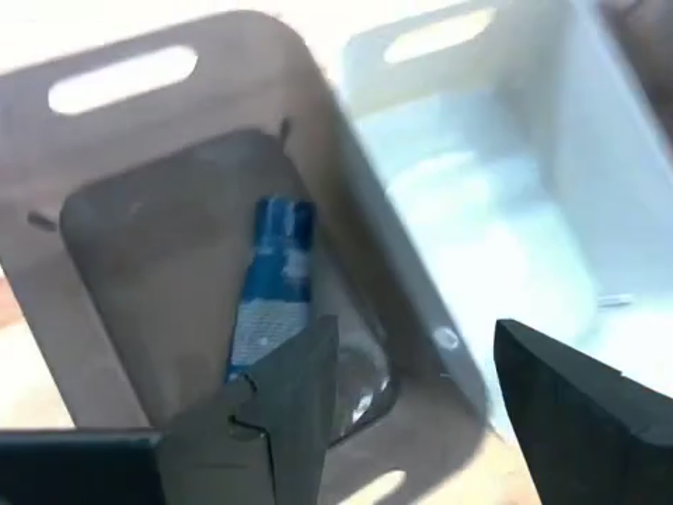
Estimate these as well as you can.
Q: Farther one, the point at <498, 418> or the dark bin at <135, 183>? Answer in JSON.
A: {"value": "dark bin at <135, 183>"}
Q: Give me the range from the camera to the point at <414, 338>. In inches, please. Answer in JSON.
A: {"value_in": 9.9}
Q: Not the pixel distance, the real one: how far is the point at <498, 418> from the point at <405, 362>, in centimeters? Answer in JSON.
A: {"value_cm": 8.1}
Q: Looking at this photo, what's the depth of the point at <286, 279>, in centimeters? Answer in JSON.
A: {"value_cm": 22.3}
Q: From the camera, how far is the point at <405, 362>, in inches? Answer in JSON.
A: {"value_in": 9.8}
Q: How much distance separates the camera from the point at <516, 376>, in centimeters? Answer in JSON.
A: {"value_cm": 8.9}
